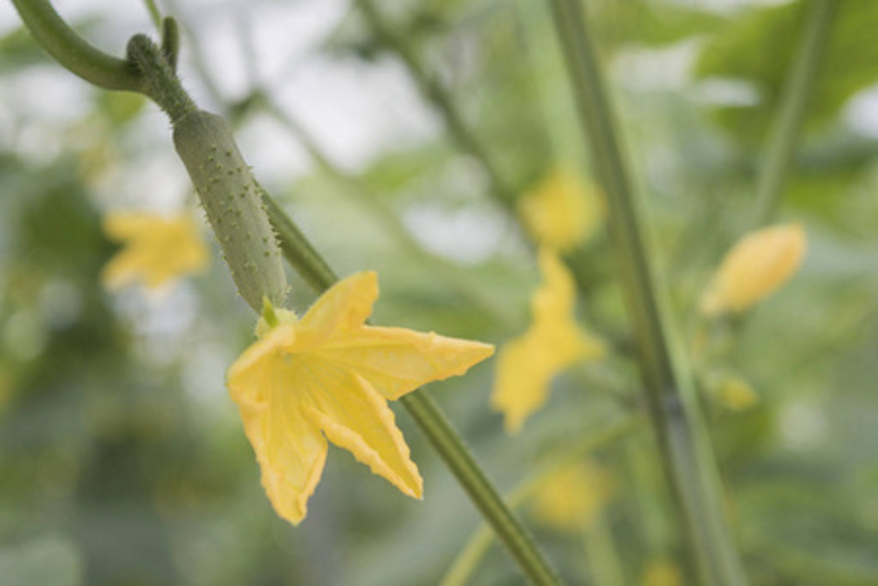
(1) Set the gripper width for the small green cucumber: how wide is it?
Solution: 0.9 cm wide.
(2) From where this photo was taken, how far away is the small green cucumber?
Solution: It's roughly 21.1 cm from the lens.
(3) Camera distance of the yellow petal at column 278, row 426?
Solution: It's 21.7 cm away.
